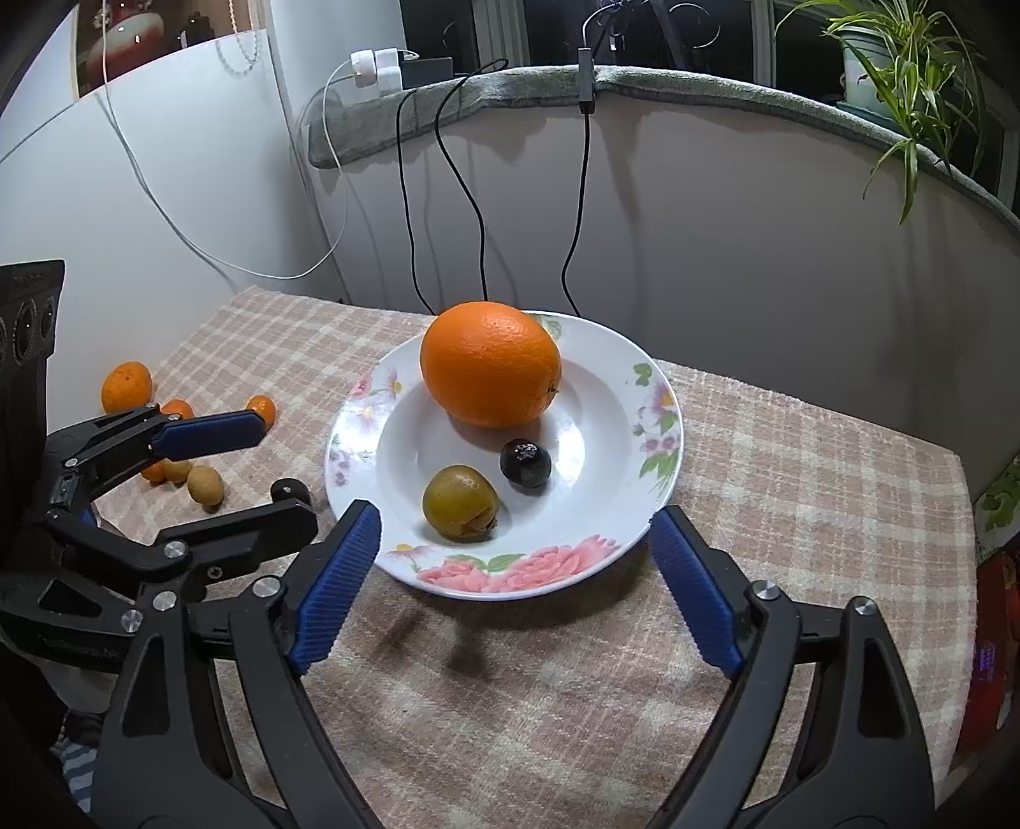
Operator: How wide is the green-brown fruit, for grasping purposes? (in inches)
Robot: Approximately 1.4 inches.
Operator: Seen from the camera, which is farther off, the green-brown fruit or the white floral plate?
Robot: The green-brown fruit is more distant.
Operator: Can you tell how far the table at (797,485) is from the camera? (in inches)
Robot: Approximately 6.7 inches.
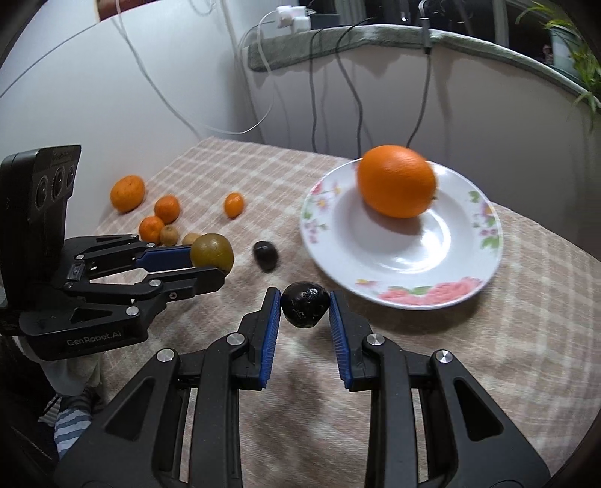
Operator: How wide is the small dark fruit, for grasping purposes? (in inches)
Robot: Approximately 1.0 inches.
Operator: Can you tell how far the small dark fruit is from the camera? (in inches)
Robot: Approximately 4.4 inches.
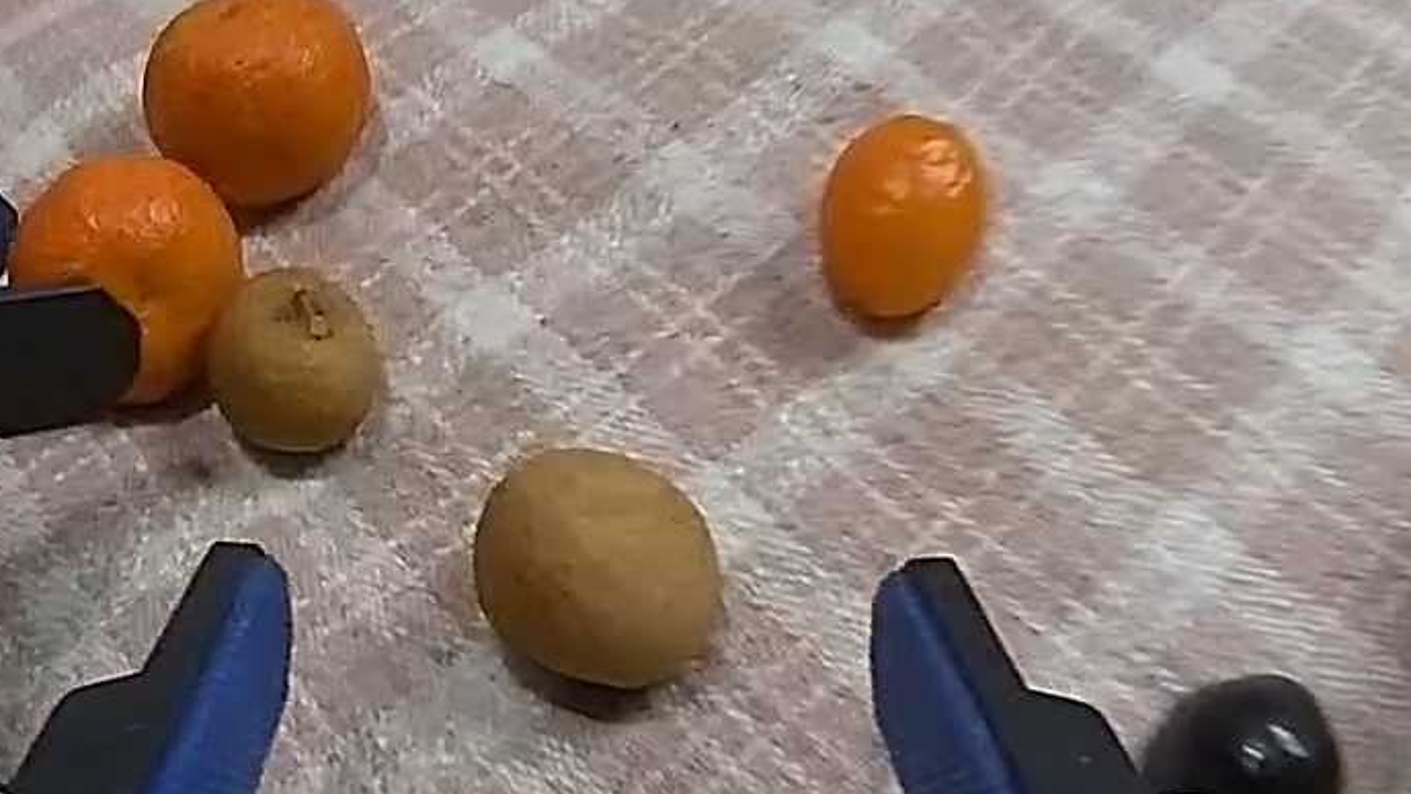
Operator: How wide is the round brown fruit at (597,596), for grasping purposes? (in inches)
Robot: Approximately 1.1 inches.
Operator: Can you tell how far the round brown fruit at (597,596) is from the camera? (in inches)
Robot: Approximately 5.4 inches.
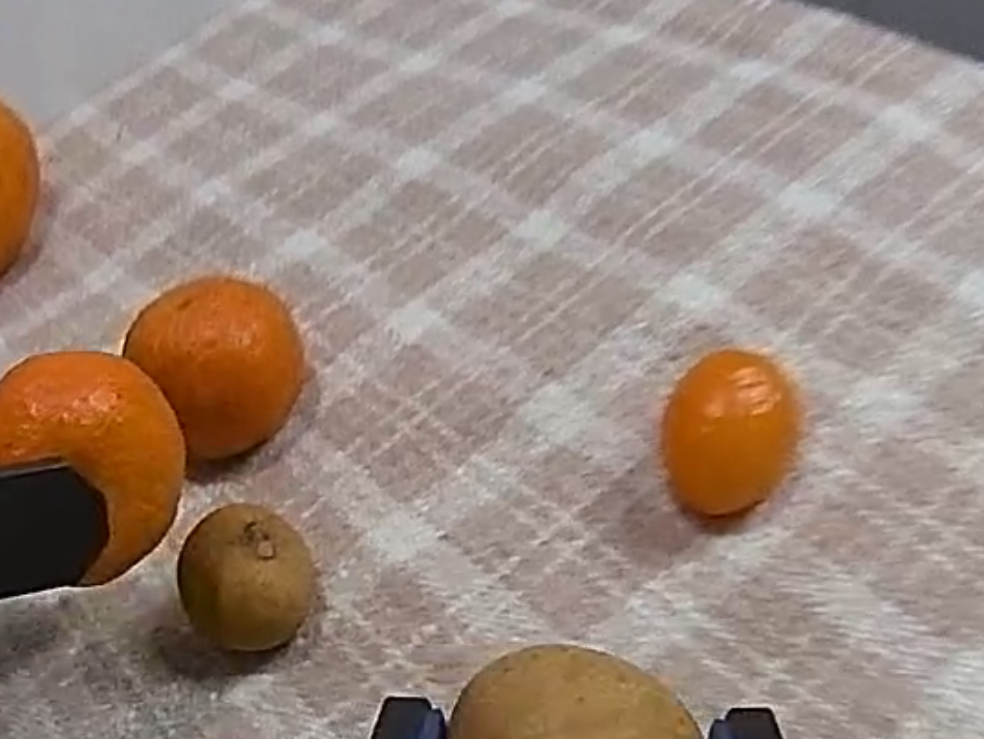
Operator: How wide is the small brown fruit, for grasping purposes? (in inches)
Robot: Approximately 1.0 inches.
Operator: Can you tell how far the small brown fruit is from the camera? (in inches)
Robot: Approximately 7.4 inches.
